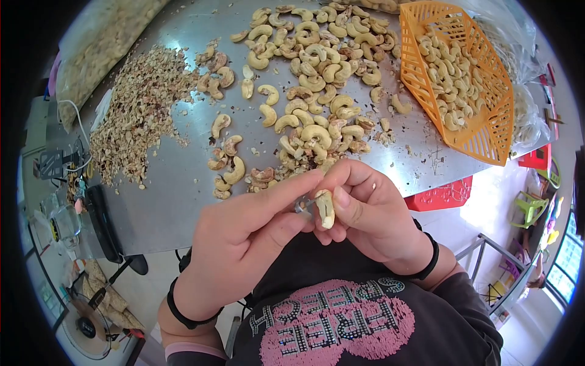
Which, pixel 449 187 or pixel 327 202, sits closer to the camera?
pixel 327 202

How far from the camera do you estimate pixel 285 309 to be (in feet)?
0.609

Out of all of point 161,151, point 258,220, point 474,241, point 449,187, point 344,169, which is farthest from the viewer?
point 474,241

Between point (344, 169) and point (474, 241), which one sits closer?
point (344, 169)

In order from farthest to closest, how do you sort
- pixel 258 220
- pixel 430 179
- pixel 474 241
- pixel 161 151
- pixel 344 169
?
pixel 474 241 > pixel 430 179 > pixel 161 151 > pixel 344 169 > pixel 258 220

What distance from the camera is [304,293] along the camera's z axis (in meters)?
0.211

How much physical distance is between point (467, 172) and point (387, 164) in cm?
16.1

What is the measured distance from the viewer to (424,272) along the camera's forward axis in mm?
177

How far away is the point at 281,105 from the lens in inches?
7.30

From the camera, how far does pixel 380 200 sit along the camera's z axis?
0.462 feet

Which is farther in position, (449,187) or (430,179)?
(449,187)

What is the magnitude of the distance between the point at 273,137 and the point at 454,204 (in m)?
0.605

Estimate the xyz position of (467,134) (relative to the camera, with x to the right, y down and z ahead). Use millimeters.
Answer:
(248, -90, 191)

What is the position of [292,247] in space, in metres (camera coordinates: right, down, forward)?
(-0.016, 0.077, 0.264)

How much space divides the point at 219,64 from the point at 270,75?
0.062 m

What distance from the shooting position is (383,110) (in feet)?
0.617

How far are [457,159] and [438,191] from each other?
0.300m

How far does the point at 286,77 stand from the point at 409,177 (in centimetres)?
19.1

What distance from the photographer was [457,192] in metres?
0.449

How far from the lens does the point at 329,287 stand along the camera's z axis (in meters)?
0.216

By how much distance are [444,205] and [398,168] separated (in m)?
0.421

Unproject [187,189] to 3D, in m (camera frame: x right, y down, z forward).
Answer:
(-0.146, -0.005, 0.203)

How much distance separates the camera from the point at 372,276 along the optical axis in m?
0.225
